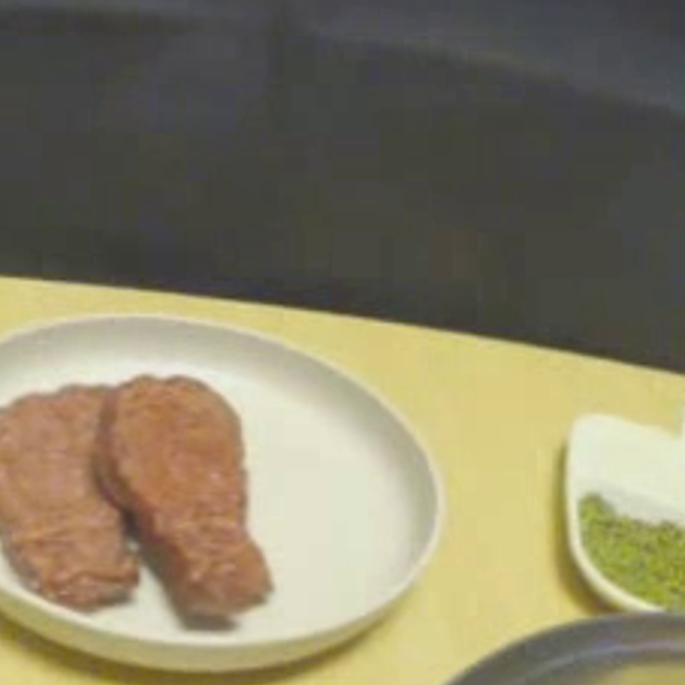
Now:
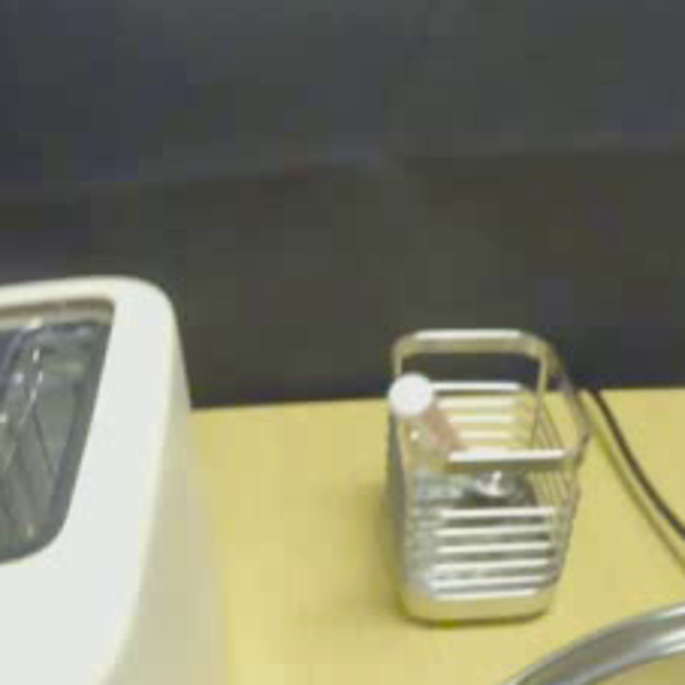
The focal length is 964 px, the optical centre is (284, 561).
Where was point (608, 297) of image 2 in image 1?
out of view
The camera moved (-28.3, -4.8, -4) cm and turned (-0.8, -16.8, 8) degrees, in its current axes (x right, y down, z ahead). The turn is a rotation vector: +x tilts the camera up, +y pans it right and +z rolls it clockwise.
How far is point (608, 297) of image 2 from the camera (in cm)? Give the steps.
Match in image 1: out of view, so can't triangulate
Depth by eye ≈ 54.4 cm
